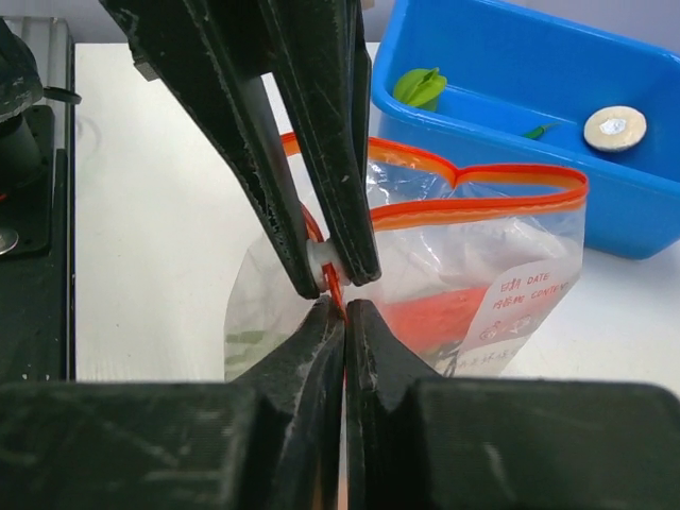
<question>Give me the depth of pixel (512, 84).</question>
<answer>64.4 centimeters</answer>
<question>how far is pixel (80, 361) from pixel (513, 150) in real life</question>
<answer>39.8 centimeters</answer>
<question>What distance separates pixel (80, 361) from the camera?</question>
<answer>35.1 centimeters</answer>
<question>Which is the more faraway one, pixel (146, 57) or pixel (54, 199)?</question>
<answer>pixel (54, 199)</answer>
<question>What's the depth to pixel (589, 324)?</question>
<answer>45.2 centimeters</answer>
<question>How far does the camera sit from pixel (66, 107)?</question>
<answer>50.3 centimeters</answer>
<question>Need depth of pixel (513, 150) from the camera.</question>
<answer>40.5 centimeters</answer>
